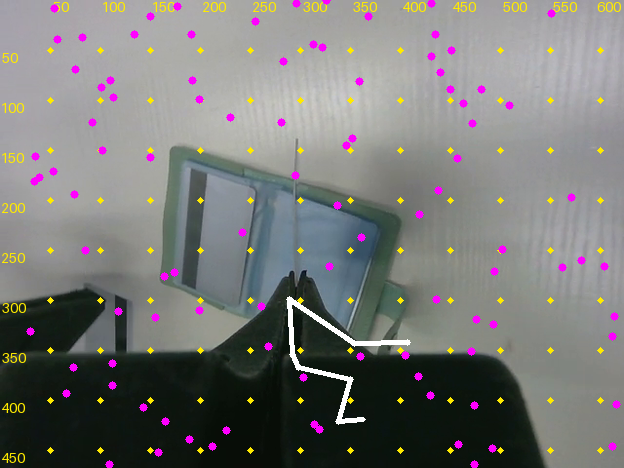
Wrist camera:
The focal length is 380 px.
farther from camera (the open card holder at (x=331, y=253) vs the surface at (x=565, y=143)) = the open card holder at (x=331, y=253)
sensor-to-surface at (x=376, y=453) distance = 1.1 inches
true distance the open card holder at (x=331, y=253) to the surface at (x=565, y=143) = 5.2 inches
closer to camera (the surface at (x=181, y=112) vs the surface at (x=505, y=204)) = the surface at (x=505, y=204)
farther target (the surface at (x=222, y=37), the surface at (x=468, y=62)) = the surface at (x=222, y=37)
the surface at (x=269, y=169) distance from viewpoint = 9.2 inches
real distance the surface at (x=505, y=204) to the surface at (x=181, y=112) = 7.9 inches
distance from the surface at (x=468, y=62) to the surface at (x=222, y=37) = 5.5 inches
